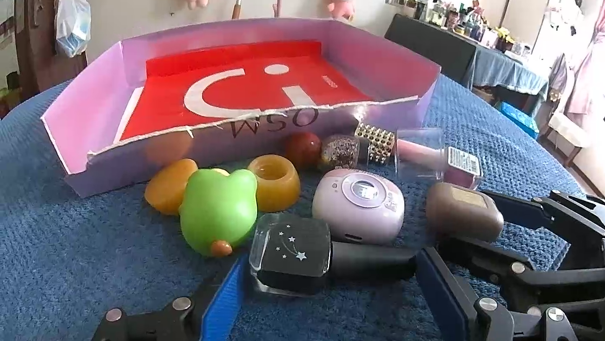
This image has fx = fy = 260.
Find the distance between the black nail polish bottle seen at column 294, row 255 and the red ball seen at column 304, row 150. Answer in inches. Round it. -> 3in
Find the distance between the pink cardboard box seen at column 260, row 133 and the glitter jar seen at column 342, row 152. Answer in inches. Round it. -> 2in
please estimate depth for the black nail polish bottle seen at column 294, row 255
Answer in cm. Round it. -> 11cm
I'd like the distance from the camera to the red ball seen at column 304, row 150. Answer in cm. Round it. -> 17cm
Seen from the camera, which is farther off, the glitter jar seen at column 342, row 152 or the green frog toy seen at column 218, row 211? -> the glitter jar
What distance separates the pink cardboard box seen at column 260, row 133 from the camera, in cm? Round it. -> 16cm
